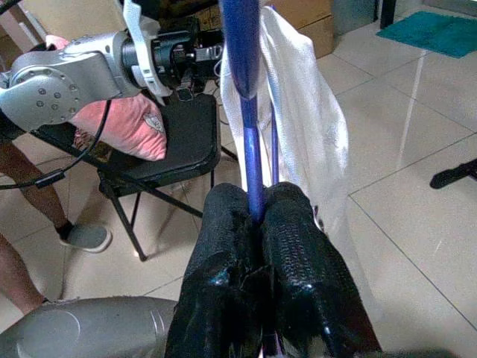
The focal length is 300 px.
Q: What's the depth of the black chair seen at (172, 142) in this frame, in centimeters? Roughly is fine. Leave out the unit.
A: 94
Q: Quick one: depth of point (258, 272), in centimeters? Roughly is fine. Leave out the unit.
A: 6
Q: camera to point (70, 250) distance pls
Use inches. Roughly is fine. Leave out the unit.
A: 51
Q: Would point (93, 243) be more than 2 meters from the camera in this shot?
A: no
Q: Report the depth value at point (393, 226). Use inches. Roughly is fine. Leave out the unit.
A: 37
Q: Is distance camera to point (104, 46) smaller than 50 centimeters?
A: yes
